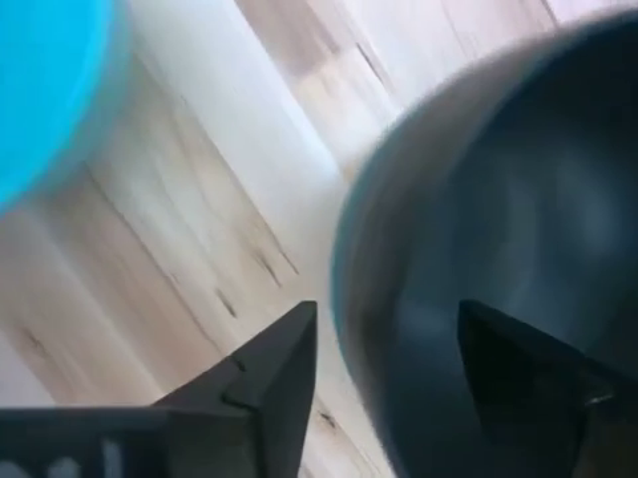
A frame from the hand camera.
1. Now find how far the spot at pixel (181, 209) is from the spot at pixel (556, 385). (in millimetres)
180
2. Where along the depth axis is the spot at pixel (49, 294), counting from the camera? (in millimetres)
208
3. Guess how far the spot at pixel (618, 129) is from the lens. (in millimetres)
166
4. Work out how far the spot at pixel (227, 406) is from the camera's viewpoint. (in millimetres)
59
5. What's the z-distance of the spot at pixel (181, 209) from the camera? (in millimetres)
207
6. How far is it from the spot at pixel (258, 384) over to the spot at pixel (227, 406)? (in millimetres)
7
